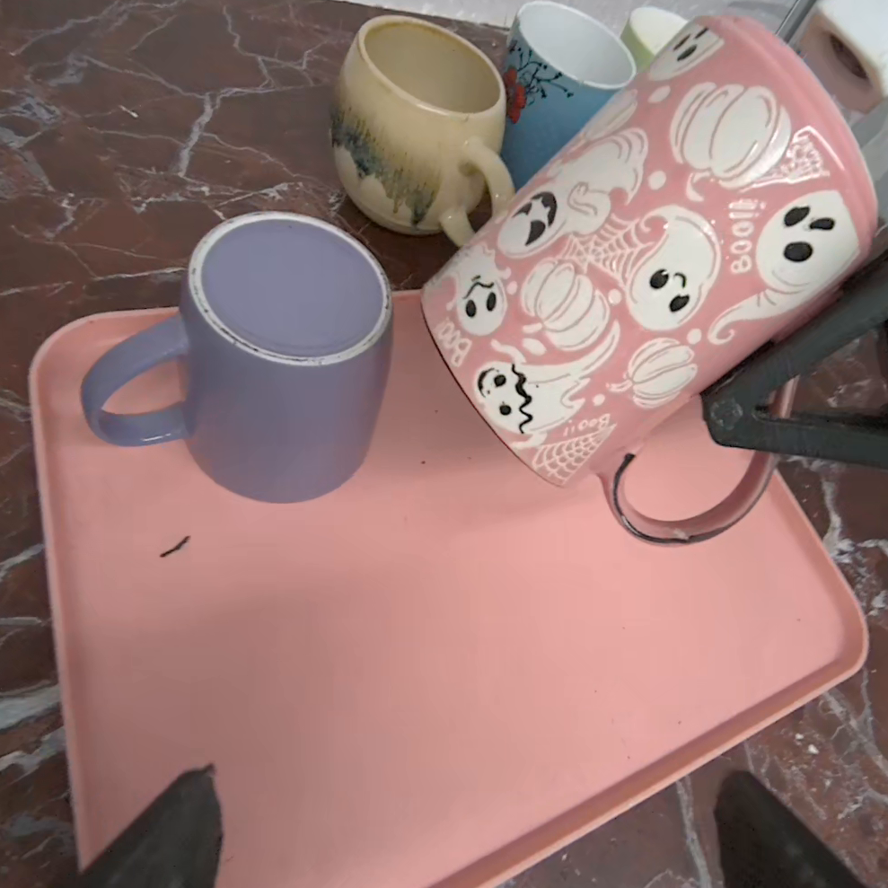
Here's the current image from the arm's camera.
Seen from the camera, to align the gripper with the pink mug, should I move the gripper right or left? right
Is a left pan the correct fix for the pink mug being off-centre? no
